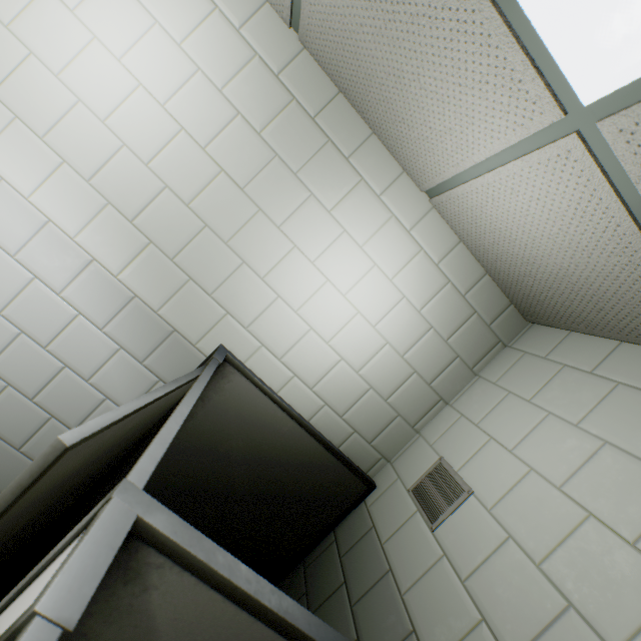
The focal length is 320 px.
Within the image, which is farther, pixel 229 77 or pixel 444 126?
pixel 229 77

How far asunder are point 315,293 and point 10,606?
1438 mm

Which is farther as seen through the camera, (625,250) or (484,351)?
(484,351)

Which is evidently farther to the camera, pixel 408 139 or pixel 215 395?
pixel 215 395

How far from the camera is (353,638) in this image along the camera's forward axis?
4.38ft

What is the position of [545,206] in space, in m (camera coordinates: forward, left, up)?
(1.16, -0.81, 0.41)

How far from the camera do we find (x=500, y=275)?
1762mm

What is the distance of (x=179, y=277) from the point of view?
5.33 ft

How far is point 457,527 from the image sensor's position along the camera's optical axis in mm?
1355

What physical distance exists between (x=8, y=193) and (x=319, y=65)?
1.57 metres

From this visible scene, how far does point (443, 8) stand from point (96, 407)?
7.06ft

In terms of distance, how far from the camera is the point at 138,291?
161cm

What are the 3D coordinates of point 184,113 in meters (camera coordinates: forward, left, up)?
(1.52, 0.64, 0.98)

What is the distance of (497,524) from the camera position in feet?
4.10

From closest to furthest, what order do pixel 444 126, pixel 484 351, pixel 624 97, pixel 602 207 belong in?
pixel 624 97
pixel 602 207
pixel 444 126
pixel 484 351

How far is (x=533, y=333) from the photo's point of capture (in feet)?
6.09

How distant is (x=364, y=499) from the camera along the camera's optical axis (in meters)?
1.84

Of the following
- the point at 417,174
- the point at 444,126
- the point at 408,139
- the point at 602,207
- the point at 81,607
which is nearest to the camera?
the point at 81,607

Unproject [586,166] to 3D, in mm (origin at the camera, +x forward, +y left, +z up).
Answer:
(935, -776, 449)

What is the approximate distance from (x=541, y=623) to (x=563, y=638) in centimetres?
6

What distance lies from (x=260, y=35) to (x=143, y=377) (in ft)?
5.80

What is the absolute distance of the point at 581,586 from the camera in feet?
3.14

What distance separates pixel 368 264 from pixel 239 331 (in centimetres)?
78
